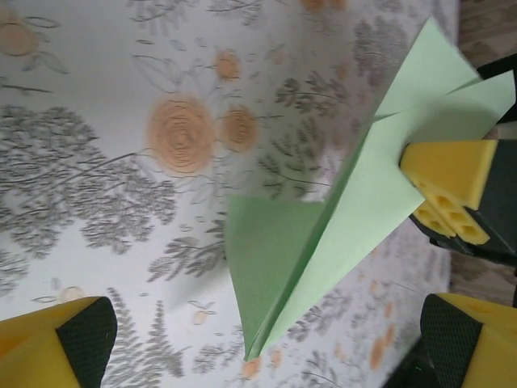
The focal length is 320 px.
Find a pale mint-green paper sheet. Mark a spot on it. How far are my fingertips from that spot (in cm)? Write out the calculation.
Where the fingertips would meet: pixel (267, 309), depth ~ 9.4 cm
Pale mint-green paper sheet: pixel (325, 238), depth ~ 15.3 cm
Ahead = object depth - fingertip depth = 15.3 - 9.4 = 5.9 cm
Right of the fingertips ~ 3.0 cm
Down from the fingertips ~ -1.3 cm
Straight-line distance = sqrt(ahead**2 + right**2 + down**2) = sqrt(5.9**2 + 3.0**2 + (-1.3)**2) = 6.7 cm
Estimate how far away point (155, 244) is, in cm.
16.1
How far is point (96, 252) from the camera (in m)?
0.14
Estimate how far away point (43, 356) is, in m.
0.07
